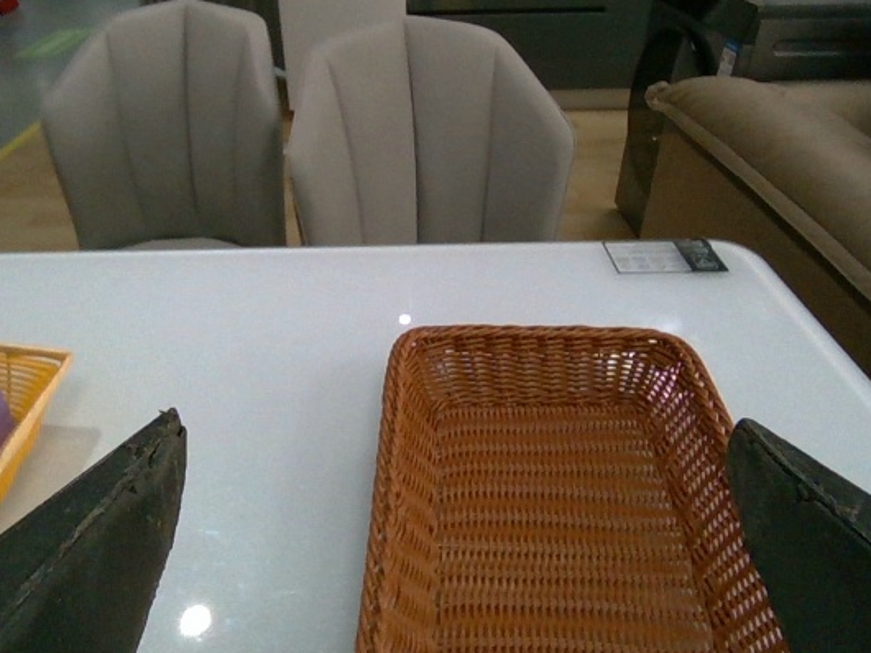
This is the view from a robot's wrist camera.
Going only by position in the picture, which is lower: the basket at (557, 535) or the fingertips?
the basket at (557, 535)
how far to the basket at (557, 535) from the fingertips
42 cm
